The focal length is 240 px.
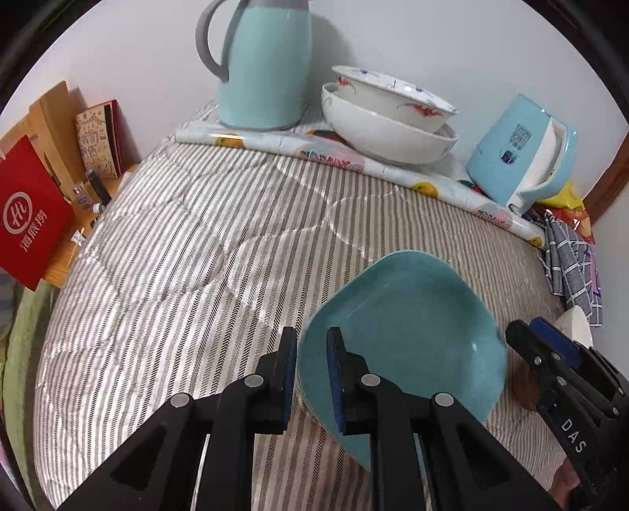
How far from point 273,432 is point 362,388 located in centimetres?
3.3

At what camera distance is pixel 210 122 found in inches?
11.01

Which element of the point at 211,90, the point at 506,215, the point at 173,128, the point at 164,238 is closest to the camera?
the point at 164,238

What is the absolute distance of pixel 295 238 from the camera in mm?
211

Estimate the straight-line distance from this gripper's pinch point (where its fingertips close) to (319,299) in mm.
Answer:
58

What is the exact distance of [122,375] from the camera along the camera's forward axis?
130mm

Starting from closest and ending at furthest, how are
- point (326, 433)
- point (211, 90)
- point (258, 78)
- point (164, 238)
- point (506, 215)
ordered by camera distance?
point (326, 433)
point (164, 238)
point (258, 78)
point (506, 215)
point (211, 90)

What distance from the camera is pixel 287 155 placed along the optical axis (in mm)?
262

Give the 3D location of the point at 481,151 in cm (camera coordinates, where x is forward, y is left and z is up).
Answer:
(29.0, -28.5, 20.4)

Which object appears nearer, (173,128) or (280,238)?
(280,238)

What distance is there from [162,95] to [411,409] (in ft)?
1.983

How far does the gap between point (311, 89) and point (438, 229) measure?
318 mm

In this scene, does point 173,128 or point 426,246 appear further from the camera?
point 173,128

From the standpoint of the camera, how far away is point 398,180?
10.29 inches

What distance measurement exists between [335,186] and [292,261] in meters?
0.109

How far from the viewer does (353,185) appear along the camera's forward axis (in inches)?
10.19

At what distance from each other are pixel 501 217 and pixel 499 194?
0.059 metres

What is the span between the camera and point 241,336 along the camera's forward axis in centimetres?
16.4

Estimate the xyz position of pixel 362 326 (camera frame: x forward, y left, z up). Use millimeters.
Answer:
(154, -34, -35)

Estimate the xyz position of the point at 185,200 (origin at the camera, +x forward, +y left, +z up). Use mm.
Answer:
(216, 128, 75)

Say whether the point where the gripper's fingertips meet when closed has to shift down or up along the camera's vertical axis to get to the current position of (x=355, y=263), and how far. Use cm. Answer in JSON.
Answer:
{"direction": "up", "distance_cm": 4.3}

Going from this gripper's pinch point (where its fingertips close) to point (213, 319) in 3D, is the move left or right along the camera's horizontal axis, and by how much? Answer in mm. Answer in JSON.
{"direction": "left", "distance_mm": 71}

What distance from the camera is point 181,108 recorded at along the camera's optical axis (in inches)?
14.28

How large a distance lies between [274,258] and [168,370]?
0.122 m

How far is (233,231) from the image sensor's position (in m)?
0.205

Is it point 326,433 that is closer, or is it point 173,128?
point 326,433

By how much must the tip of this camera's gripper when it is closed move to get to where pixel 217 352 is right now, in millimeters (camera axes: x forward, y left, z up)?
(24, 65, -20)
